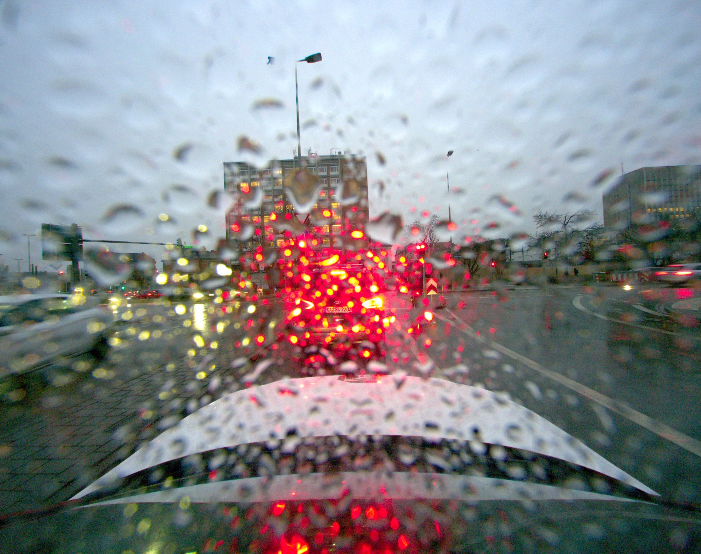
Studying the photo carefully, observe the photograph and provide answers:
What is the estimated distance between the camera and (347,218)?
1300 centimetres

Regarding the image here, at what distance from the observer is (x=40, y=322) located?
4262mm

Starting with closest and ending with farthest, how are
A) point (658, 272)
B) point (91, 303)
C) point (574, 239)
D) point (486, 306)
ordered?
1. point (91, 303)
2. point (486, 306)
3. point (658, 272)
4. point (574, 239)

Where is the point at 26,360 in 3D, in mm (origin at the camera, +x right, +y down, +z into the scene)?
(-5097, 1303, 4059)

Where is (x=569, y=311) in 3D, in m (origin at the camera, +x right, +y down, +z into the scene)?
(7.86, 1.31, 9.64)

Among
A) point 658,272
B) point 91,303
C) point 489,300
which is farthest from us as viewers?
point 658,272

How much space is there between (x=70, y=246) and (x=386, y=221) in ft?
70.6

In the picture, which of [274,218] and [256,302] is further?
[256,302]

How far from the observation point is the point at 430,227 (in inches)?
603

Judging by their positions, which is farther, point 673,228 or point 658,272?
point 673,228

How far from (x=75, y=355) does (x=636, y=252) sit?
267 ft

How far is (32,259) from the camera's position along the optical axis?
5248 cm

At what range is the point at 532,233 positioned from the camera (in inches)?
1823

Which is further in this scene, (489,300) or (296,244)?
(489,300)

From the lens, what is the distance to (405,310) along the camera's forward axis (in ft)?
41.4

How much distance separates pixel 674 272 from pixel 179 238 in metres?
38.8

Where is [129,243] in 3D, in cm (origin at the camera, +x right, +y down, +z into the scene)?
(-1840, -260, 2131)

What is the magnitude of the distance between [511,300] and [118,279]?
84.4 meters

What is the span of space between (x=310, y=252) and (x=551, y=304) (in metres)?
11.2

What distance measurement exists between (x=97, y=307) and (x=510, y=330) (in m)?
9.73

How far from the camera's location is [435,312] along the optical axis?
10.4 m

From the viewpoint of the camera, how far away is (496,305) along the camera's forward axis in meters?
11.8

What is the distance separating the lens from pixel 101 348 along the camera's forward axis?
17.6 ft
